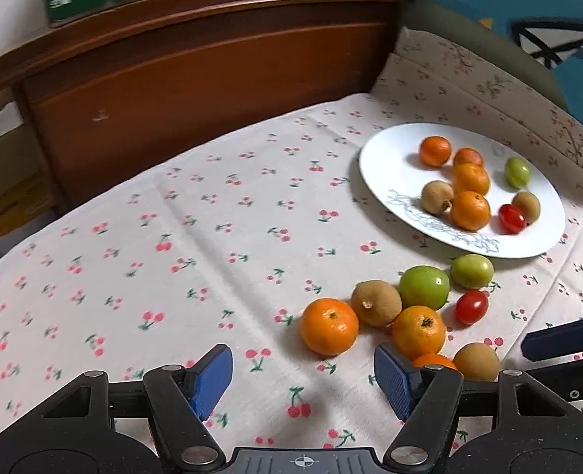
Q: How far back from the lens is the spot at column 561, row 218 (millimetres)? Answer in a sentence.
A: The camera's distance to the spot at column 561, row 218 comes out to 263 mm.
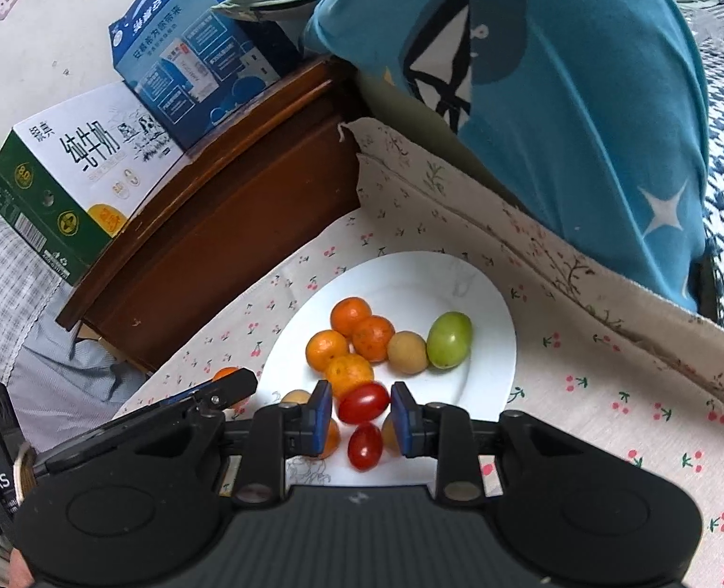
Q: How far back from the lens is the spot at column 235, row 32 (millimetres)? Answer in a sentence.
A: The camera's distance to the spot at column 235, row 32 comes out to 382 mm.
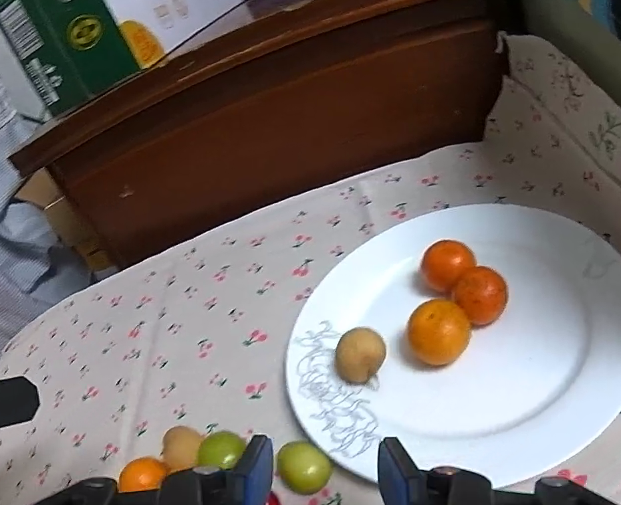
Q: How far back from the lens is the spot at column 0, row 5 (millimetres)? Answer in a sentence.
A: The camera's distance to the spot at column 0, row 5 comes out to 347 mm.
